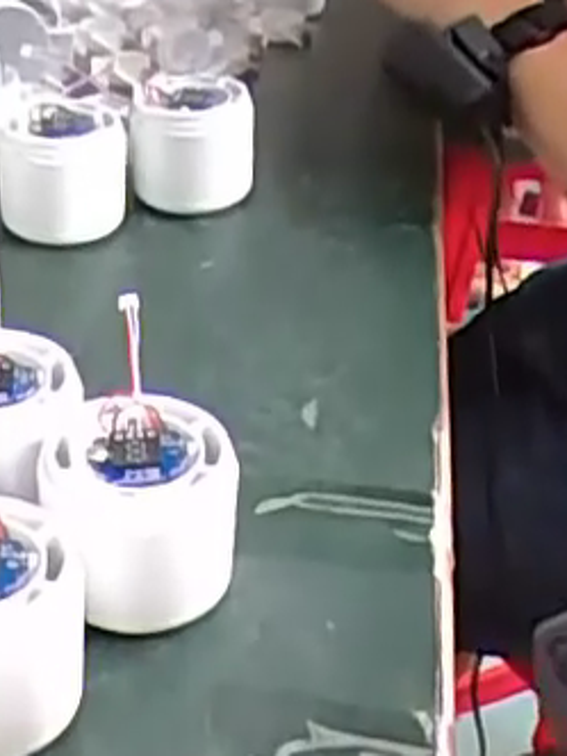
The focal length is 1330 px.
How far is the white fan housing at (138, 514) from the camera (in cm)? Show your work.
Endpoints: (141, 393), (141, 635)
Actual size ≈ 7.4 cm
Size in the image = 635 − 393 = 242 px
Distance = focal length × actual size ÷ size in the image = 1330 × 7.4 ÷ 242 = 40.7 cm
